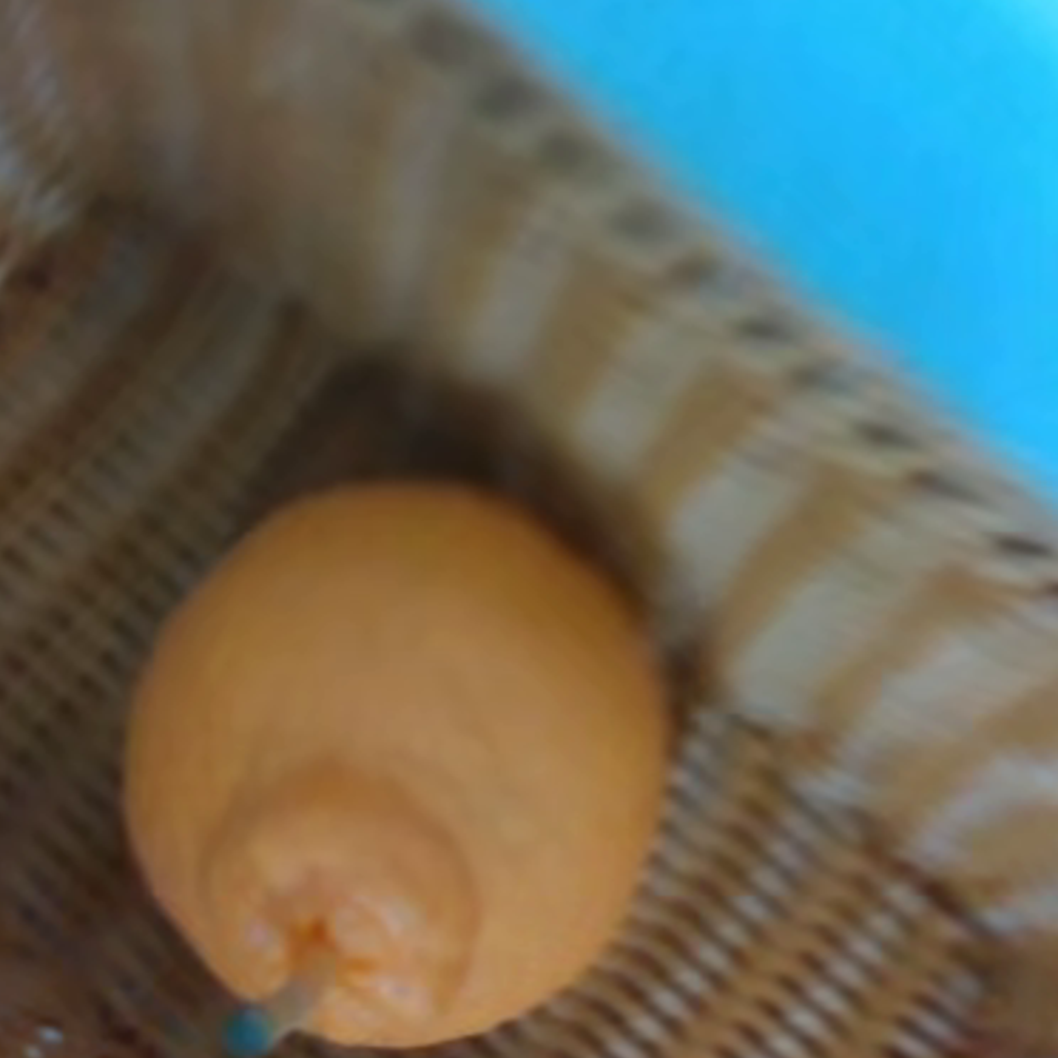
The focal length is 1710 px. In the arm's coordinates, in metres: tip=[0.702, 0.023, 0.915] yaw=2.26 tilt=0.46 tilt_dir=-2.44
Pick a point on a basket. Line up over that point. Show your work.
Basket: pixel (35, 61)
Where the gripper would land: (548, 767)
Error right in the image ≈ -0.078 m
Error up in the image ≈ 0.108 m
Image right, in the arm's axes = (cos(yaw), sin(yaw)) = (cos(2.26), sin(2.26)) = (-0.636, 0.772)
Image up, in the arm's axes = (-sin(yaw), cos(yaw)) = (-0.772, -0.636)
Move = error right * image right + error up * image up = -0.078 * (-0.636, 0.772) + 0.108 * (-0.772, -0.636) = (-0.034, -0.129) m
Target = tip + move = (0.702, 0.023) + (-0.034, -0.129) = (0.668, -0.106) m
Length of the move = sqrt((-0.034)^2 + (-0.129)^2) = 0.133 m
Lined up before moving (within 0.02 m)? 0.133 >= 0.02, so no
